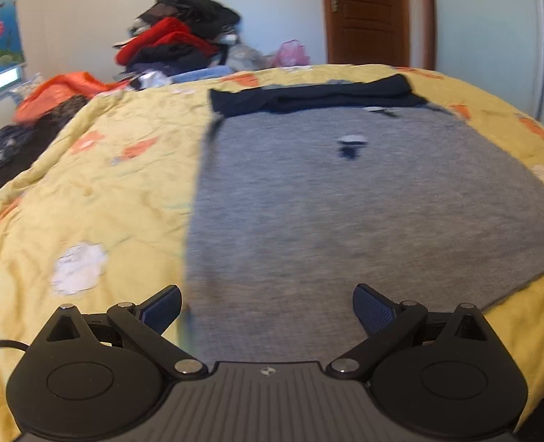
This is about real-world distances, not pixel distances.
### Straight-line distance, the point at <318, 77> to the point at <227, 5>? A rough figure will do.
1975 mm.

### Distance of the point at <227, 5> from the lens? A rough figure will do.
1747 mm.

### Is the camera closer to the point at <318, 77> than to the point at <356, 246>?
No.

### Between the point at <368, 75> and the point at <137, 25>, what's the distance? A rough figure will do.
1909 mm.

